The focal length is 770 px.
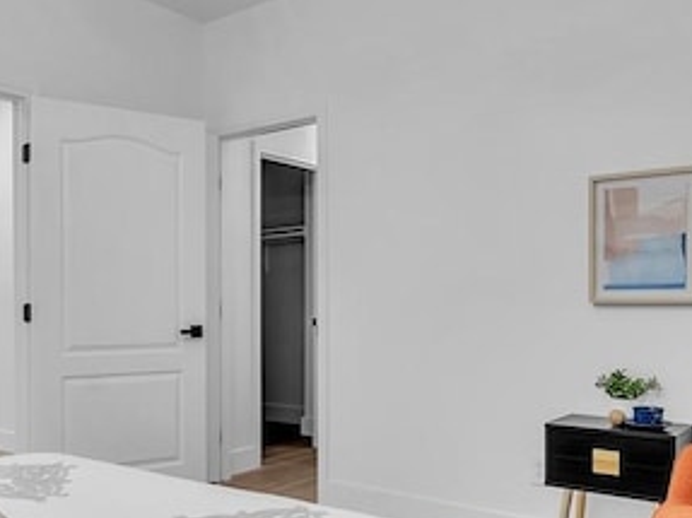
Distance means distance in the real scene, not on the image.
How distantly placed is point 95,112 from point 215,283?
3.97 ft

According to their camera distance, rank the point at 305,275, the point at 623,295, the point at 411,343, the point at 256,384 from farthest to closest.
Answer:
1. the point at 305,275
2. the point at 256,384
3. the point at 411,343
4. the point at 623,295

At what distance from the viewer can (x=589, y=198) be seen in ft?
10.6

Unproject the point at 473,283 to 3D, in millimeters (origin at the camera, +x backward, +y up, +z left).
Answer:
(-3530, -118, -573)

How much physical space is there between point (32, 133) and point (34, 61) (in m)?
0.36

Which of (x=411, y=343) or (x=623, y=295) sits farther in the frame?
(x=411, y=343)

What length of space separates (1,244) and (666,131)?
4.34 metres

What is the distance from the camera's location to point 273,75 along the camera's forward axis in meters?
4.33

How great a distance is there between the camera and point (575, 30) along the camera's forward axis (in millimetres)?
3344

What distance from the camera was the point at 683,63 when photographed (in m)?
3.08

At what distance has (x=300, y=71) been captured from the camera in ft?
13.8

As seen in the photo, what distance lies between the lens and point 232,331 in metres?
4.77

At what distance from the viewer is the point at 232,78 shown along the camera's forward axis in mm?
4516

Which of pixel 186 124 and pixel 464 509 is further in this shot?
pixel 186 124

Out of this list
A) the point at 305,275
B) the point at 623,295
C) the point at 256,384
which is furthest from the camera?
the point at 305,275

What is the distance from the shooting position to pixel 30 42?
3.75 m

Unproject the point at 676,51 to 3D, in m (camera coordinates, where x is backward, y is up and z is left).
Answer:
(-3.10, 0.78, -1.26)

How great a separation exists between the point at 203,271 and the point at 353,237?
0.97m

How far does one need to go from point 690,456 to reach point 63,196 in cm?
301

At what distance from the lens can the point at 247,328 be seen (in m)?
4.88

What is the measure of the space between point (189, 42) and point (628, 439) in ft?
10.8

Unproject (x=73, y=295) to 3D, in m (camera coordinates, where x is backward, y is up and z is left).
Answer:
(-3.81, -0.19, 1.38)

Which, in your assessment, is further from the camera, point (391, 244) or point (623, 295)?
point (391, 244)
